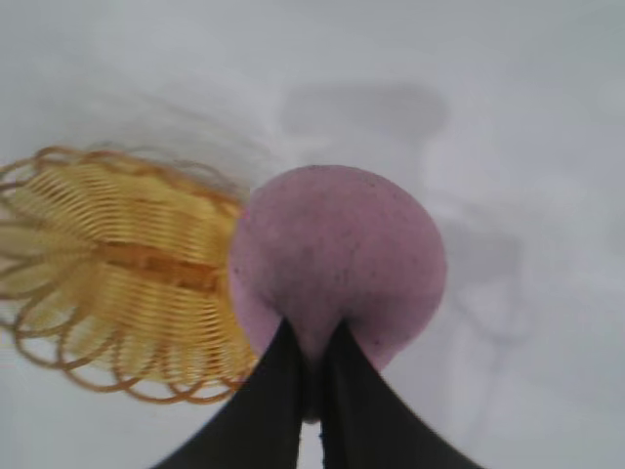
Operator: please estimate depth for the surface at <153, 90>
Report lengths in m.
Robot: 0.292 m
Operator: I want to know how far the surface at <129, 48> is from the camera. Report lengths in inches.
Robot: 11.5 in
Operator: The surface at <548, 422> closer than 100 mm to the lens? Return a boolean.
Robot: false
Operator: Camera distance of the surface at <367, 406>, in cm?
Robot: 8.2 cm
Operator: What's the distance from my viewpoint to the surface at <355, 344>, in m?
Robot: 0.105 m
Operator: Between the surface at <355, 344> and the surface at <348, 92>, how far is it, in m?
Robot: 0.202 m
